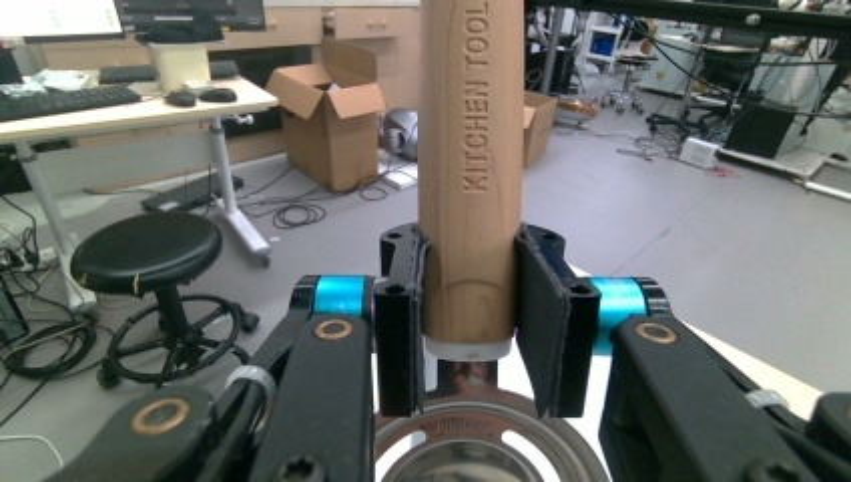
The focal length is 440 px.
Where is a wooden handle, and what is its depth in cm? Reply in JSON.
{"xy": [470, 103], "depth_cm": 9.4}
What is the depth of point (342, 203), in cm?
218.2
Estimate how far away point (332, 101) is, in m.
1.980
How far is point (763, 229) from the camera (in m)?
2.186
